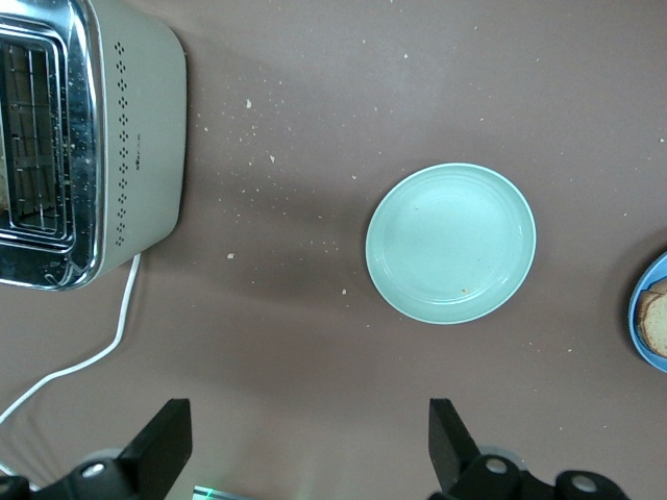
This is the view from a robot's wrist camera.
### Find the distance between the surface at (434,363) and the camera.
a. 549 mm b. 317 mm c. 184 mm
a.

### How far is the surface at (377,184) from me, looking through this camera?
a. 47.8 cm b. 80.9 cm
a.

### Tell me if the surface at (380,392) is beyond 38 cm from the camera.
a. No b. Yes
b.

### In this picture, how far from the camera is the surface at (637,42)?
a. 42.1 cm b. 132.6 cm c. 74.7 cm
a.

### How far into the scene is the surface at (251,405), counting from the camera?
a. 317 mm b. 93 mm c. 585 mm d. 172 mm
c.

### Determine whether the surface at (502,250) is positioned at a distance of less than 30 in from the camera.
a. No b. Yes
b.

